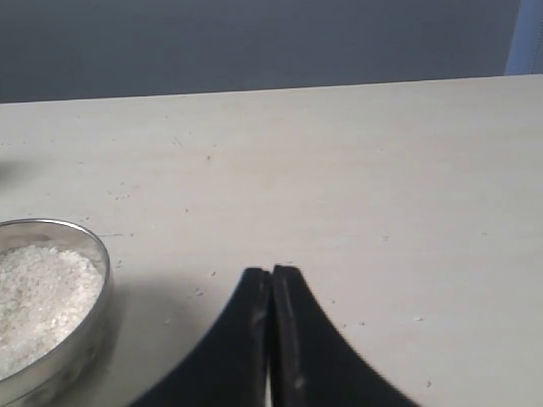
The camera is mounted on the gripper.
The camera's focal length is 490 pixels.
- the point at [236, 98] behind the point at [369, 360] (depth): 32.6 cm
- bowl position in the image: [91, 336]
